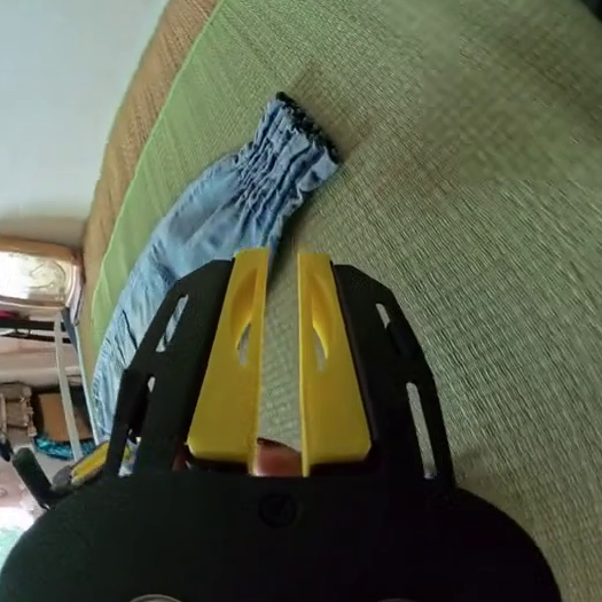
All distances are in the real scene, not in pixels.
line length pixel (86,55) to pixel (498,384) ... 90.7 cm.
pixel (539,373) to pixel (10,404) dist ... 289.3 cm.
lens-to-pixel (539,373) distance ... 13.9 cm.
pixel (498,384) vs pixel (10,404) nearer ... Pixel (498,384).
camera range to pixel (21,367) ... 174.5 cm.
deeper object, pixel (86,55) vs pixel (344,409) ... Pixel (86,55).
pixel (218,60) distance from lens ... 33.2 cm.
